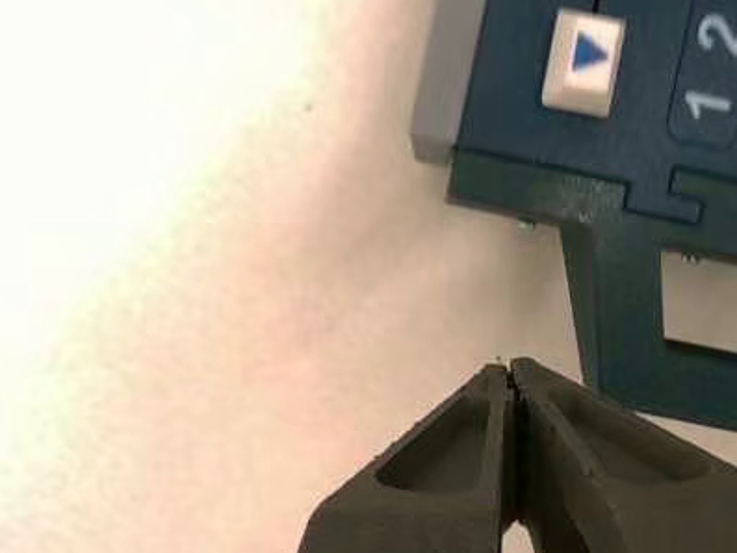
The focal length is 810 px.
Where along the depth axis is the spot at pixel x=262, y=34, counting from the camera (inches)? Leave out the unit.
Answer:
10
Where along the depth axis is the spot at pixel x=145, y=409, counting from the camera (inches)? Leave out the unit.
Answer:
11
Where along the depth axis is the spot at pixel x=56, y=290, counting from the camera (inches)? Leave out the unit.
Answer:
11
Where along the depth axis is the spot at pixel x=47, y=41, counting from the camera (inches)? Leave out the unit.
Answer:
10
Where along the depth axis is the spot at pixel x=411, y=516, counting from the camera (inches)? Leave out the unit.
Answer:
3
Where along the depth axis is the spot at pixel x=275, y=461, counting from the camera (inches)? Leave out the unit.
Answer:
10
